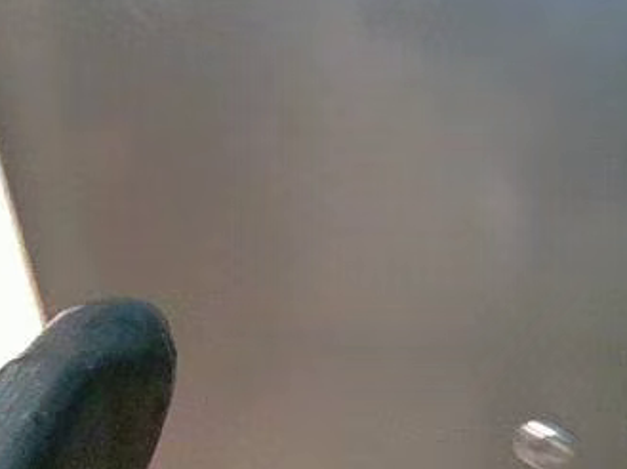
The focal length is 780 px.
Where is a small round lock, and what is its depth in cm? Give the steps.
Position in the image: (544, 447)
Opposite edges: (513, 437), (573, 457)
Apparent size = sqrt((573 - 513)**2 + (457 - 437)**2) = 63 px
True size ~ 2.6 cm
Distance from the camera = focal length * true size / apparent size = 780 * 2.6 / 63 = 32.2 cm
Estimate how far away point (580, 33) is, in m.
0.230
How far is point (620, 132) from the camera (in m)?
0.244
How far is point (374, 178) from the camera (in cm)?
25.7
